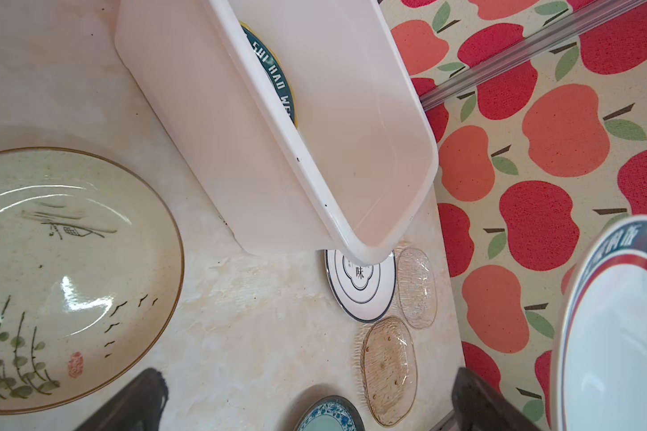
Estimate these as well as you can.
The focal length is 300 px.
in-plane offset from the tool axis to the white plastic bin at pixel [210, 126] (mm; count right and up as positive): -85, 29
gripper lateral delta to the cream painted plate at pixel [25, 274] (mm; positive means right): -213
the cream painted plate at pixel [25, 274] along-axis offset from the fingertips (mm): 125
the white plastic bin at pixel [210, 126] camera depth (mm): 276
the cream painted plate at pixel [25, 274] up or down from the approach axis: down
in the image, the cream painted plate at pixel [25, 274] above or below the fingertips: above
